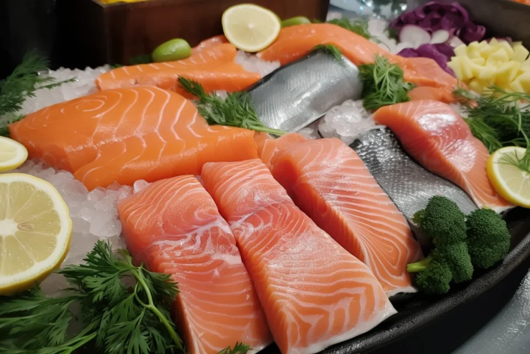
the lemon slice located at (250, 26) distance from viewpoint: 62.6 cm.
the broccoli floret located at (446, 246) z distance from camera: 39.1 cm.
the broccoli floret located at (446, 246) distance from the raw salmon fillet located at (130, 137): 24.9 cm.
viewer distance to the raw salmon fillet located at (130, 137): 44.3 cm.
